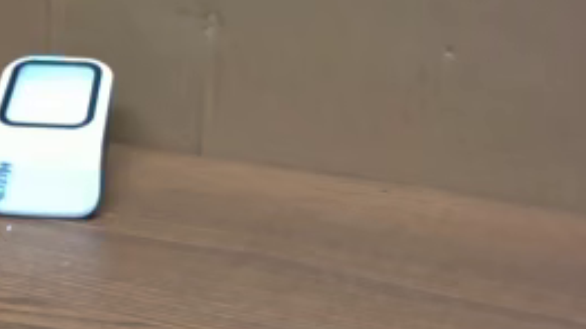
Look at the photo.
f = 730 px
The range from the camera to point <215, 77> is 62.6 cm.
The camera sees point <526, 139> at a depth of 60.9 cm.
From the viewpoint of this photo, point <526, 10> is 57.2 cm away.
